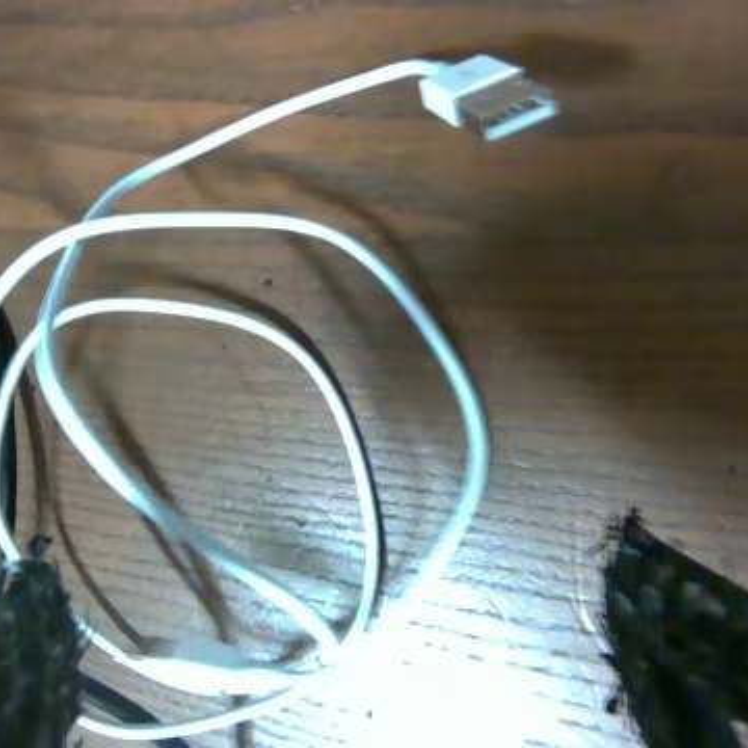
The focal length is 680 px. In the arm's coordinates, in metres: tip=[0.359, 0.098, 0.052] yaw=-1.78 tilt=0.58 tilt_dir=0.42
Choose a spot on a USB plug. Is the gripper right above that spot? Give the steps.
USB plug: pixel (481, 94)
Where the gripper would land: (413, 534)
Offset right in the image ≈ 0.016 m
Offset up in the image ≈ 0.094 m
Image right, in the arm's axes = (cos(yaw), sin(yaw)) = (cos(-1.78), sin(-1.78)) = (-0.208, -0.978)
Image up, in the arm's axes = (-sin(yaw), cos(yaw)) = (0.978, -0.208)
Move = offset right × image right + offset up × image up = 0.016 × (-0.208, -0.978) + 0.094 × (0.978, -0.208) = (0.089, -0.035) m
New position = tip + move = (0.359, 0.098) + (0.089, -0.035) = (0.448, 0.063) m
Distance to move = √(0.089² + (-0.035)²) = 0.096 m
Lined up (within 0.02 m)? 0.096 ≥ 0.02, so no
